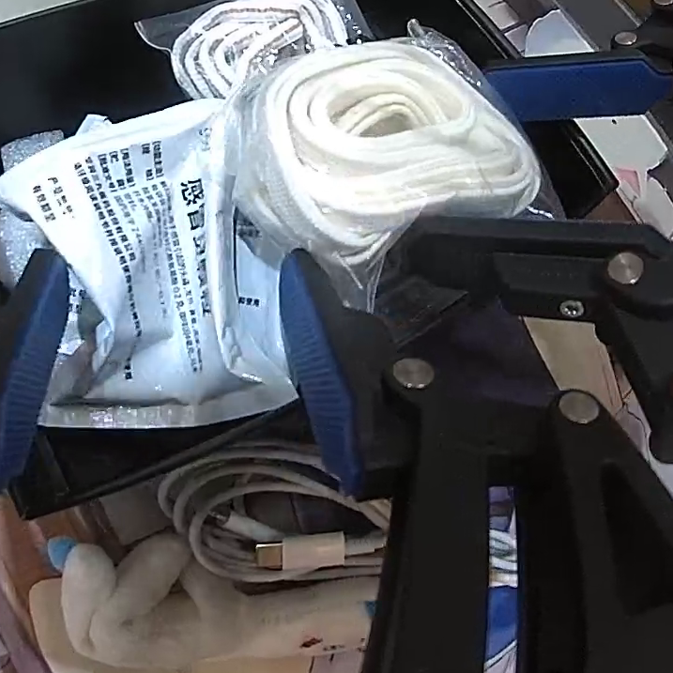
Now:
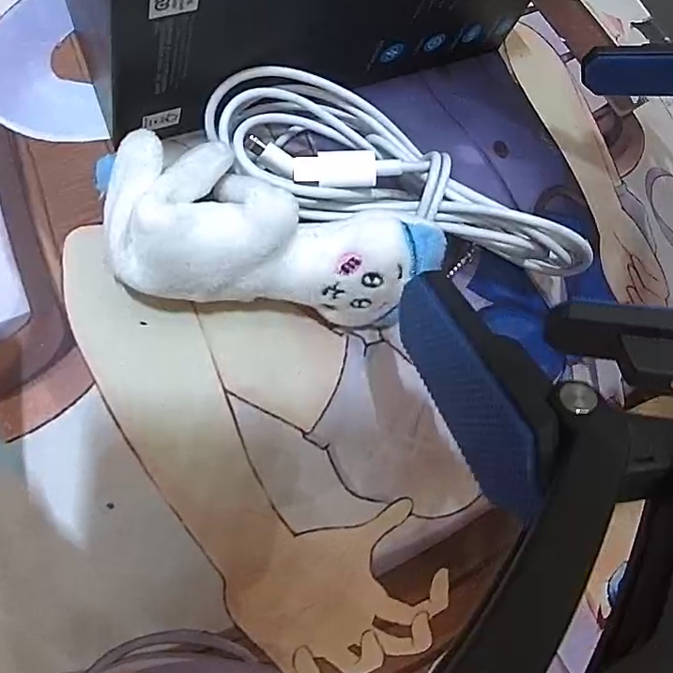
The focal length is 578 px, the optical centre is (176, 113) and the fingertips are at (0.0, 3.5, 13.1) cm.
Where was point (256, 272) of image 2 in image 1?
[218, 655]
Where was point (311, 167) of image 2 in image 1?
[274, 554]
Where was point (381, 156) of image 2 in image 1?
[352, 533]
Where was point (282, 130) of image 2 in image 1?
[243, 496]
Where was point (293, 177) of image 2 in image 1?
[256, 564]
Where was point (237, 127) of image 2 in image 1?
[193, 514]
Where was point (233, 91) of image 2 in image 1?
[187, 476]
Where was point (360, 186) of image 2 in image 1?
[327, 566]
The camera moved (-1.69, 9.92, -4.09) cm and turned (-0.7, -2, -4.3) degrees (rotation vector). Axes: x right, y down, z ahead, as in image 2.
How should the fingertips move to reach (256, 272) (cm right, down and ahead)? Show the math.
Same point in image 1: (218, 655)
Lens distortion: too large to triangulate
Depth ≈ 14.3 cm
Right of the camera ≈ 2.1 cm
Down from the camera ≈ 4.1 cm
Offset = (right, down, depth) - fingertips = (2.1, 4.1, 14.3) - (0.0, 3.5, 13.1) = (2.1, 0.6, 1.2) cm
Would closing now pinch that exact spot? maybe
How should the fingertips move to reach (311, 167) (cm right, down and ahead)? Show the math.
Same point in image 1: (274, 554)
Lens distortion: too large to triangulate
Depth ≈ 16.0 cm
Right of the camera = (x - centre x) × depth / focal length = (311 - 176) × 16.0 / 578 = 3.7 cm
Down from the camera = (y - centre y) × depth / focal length = (167 - 113) × 16.0 / 578 = 1.5 cm
Offset = (right, down, depth) - fingertips = (3.7, 1.5, 16.0) - (0.0, 3.5, 13.1) = (3.7, -2.0, 2.9) cm
Would closing now pinch that exact spot? no
